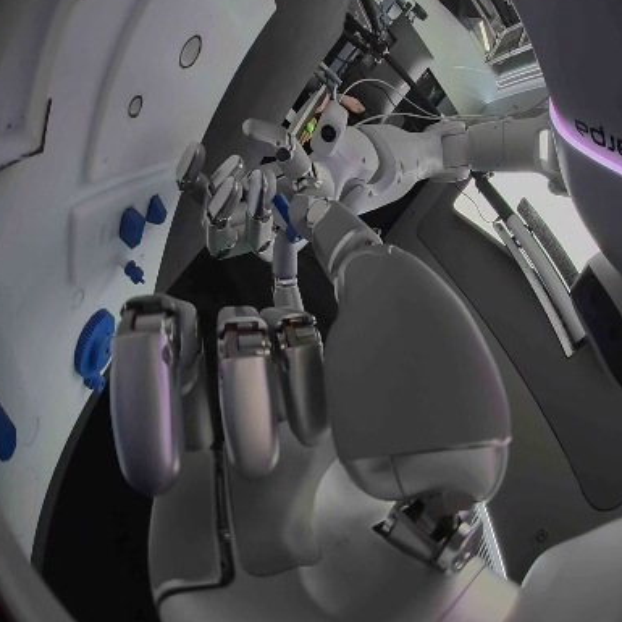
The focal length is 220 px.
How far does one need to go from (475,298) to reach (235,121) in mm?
2046

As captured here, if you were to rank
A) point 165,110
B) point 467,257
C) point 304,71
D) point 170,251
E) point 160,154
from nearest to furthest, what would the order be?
point 165,110 < point 160,154 < point 170,251 < point 304,71 < point 467,257

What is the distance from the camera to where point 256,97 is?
0.267 metres

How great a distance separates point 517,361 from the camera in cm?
113.5

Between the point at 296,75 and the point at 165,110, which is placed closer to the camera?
the point at 165,110

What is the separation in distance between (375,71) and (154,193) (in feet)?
4.956

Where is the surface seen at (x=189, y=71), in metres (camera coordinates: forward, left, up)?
(0.106, 0.094, 0.135)

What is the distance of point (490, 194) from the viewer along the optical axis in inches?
19.65

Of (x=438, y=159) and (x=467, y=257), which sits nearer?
(x=438, y=159)

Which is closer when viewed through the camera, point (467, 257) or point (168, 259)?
point (168, 259)

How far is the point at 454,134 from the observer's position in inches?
12.86

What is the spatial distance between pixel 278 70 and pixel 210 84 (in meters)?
0.198

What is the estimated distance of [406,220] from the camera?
257.7 cm

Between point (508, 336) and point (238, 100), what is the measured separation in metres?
1.959

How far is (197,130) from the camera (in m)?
0.177

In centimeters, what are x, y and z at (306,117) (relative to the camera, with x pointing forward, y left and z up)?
(117.3, 5.3, 99.7)

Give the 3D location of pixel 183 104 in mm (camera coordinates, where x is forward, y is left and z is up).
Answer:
(126, 107, 128)

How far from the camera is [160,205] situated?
16.9cm

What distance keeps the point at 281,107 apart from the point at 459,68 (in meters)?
3.178

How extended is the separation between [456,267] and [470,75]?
7.530 ft

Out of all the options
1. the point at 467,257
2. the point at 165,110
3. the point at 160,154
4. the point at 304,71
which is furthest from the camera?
the point at 467,257

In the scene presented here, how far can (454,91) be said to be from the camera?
6.156 feet

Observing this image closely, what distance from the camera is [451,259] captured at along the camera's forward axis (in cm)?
188.3
